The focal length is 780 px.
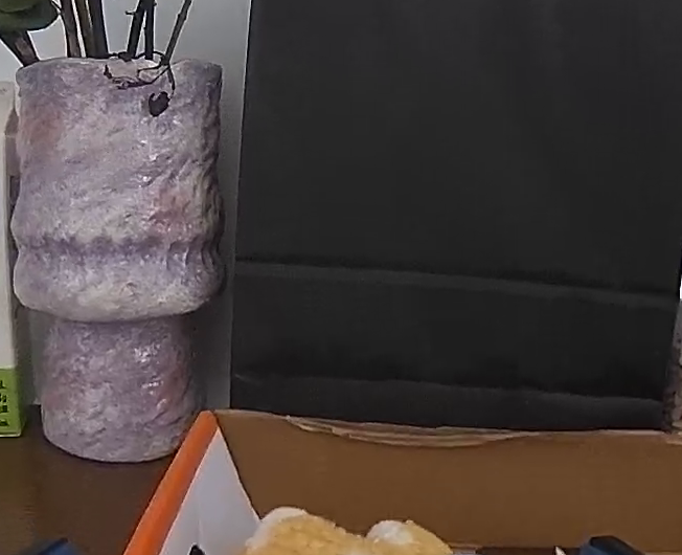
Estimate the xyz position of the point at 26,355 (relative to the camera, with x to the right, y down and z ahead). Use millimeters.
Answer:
(-209, 49, 487)

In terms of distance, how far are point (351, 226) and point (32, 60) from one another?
0.211m

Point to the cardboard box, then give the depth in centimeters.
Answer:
(504, 478), 35.9 centimeters

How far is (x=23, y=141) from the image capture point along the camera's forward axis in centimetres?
42.3

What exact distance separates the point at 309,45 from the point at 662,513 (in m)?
0.310

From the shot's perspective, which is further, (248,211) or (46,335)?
(46,335)

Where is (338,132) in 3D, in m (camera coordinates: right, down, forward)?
(-0.001, -0.079, 0.422)

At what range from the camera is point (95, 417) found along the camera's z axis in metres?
0.450

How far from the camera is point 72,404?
0.453 meters

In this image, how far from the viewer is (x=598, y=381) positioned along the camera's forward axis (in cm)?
43.1

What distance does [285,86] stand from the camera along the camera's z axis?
41.9 centimetres

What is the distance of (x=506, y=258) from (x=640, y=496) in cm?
14.8

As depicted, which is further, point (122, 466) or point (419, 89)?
point (122, 466)

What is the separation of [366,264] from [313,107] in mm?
91

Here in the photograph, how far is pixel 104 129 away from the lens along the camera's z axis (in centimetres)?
40.6

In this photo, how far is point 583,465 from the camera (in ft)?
1.168

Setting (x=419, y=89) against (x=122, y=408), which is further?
(x=122, y=408)

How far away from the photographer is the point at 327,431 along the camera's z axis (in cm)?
35.8
